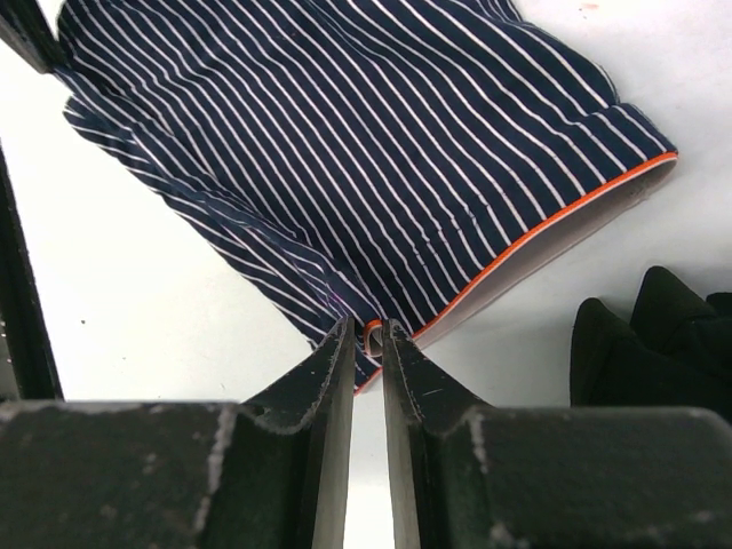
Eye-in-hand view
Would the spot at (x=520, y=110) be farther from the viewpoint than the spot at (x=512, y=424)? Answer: Yes.
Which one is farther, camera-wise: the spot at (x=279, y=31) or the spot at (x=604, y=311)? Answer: spot at (x=279, y=31)
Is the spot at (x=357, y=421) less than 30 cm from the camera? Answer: Yes.
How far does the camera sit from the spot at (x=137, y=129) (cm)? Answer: 22.8
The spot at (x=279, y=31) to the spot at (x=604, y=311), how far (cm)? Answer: 18.0
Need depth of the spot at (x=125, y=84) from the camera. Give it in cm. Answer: 22.7
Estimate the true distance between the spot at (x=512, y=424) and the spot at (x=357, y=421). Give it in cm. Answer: 18.2
